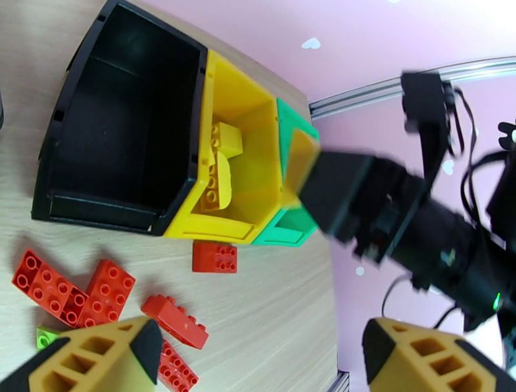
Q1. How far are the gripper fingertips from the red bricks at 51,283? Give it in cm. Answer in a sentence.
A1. The gap between the jaw tips and the red bricks at 51,283 is about 16.4 cm.

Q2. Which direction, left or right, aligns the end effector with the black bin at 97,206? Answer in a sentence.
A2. In the photo, the black bin at 97,206 is found to the left of the gripper.

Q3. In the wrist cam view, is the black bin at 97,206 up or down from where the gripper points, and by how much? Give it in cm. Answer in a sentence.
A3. The vertical component of the black bin at 97,206's offset from the gripper axis, in the wrist image, is 0.4 cm up.

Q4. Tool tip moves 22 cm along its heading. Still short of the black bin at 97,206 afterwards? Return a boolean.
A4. False

